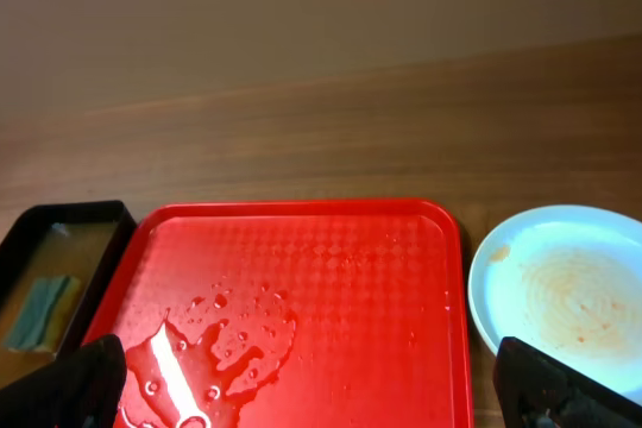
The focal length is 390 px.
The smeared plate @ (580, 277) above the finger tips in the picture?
Yes.
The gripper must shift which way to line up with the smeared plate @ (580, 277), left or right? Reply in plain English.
Right, that's it.
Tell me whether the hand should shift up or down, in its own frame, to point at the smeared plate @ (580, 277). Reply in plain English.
Shift down.
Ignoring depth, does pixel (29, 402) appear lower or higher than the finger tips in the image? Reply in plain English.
Pixel (29, 402) is lower in the image.
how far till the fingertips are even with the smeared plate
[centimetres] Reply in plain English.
About 22.9 centimeters along the axis.
